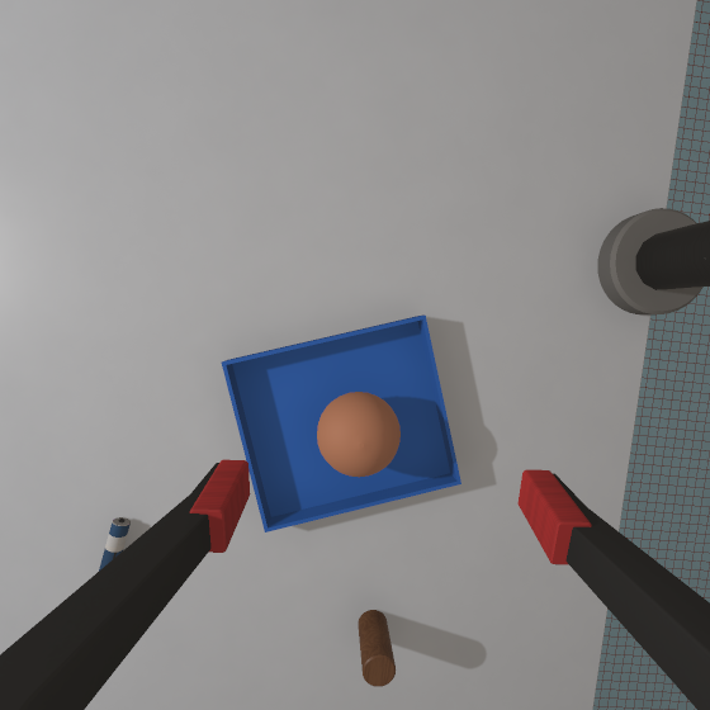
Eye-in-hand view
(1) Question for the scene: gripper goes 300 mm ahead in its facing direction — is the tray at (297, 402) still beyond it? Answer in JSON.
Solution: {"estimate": false}
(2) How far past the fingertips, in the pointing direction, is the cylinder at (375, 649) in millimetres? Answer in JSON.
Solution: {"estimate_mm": 129}
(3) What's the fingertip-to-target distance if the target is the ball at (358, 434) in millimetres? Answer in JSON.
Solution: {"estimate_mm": 157}
